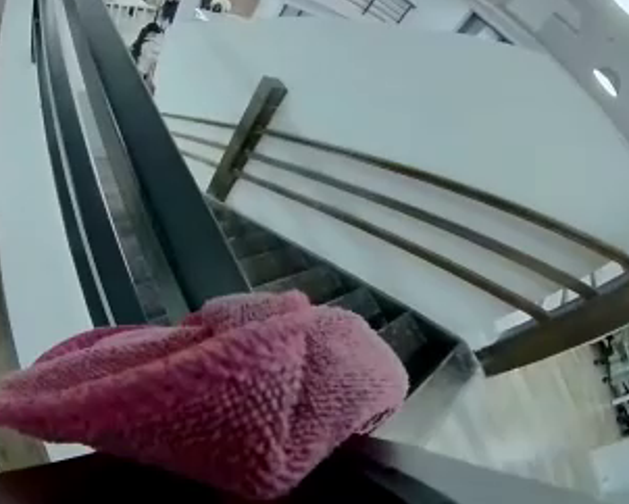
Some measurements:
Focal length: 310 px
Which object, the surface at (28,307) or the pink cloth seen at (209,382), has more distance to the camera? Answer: That's the surface at (28,307).
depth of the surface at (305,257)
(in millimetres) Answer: Somewhere near 2036 millimetres.
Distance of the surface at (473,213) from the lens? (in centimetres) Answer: It's about 143.2 centimetres away.
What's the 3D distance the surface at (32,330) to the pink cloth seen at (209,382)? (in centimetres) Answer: Somewhere around 65.8 centimetres.
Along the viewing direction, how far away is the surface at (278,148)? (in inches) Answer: I'd estimate 87.6 inches.
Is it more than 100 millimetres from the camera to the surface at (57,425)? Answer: no
